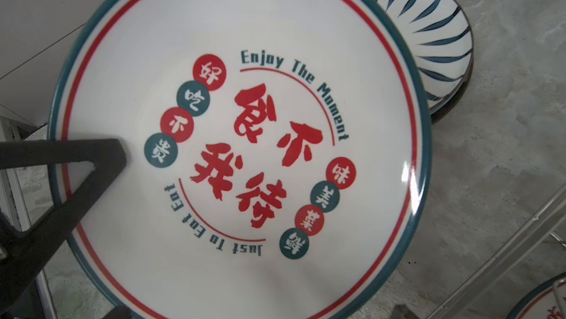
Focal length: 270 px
The striped plate near (428, 17) - right of the hand or not?
[A] No [B] Yes
[B] Yes
As viewed from the wrist camera, by how much is the striped plate near (428, 17) above or below the gripper's line?
[A] 86mm down [B] 86mm up
[B] 86mm up
gripper pushed 160mm where it points... still short of the striped plate near (428, 17)?
[A] No [B] Yes
[B] Yes
